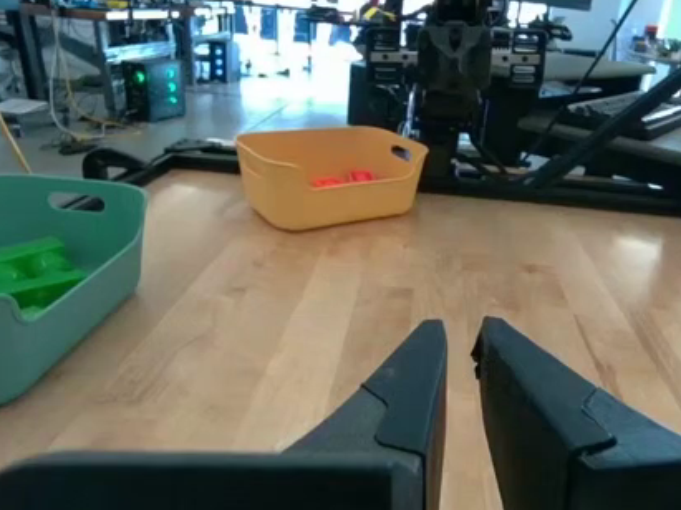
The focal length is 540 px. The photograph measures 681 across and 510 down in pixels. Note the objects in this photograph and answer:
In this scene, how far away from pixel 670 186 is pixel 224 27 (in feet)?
15.86

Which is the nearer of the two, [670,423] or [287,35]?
[670,423]

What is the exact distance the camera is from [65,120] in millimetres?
4397

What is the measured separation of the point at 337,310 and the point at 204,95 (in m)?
5.19

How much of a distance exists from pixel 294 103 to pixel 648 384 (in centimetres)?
481.0

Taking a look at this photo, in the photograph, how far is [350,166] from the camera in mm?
721

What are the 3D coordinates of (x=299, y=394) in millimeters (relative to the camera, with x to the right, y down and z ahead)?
(-25, 89, 347)

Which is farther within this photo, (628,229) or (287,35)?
(287,35)

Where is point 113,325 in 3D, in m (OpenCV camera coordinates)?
(-0.164, 0.052, 0.417)

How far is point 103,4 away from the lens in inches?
165.79

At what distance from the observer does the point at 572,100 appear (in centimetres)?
92.0

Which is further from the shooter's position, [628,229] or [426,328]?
[628,229]

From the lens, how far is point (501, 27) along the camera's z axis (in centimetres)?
54.1

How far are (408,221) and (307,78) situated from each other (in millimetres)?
5032

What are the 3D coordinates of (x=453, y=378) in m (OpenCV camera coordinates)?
(0.078, 0.085, 0.363)

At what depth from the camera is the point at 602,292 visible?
47.9 centimetres

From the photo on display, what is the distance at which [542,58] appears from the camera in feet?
1.74

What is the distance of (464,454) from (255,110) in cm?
463.5

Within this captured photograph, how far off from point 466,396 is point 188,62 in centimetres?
515.0

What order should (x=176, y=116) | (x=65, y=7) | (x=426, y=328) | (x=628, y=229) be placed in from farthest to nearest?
(x=176, y=116)
(x=65, y=7)
(x=628, y=229)
(x=426, y=328)

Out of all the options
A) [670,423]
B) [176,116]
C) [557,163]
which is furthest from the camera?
[176,116]

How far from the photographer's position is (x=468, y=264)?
53.0 centimetres

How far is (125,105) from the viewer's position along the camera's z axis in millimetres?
4677
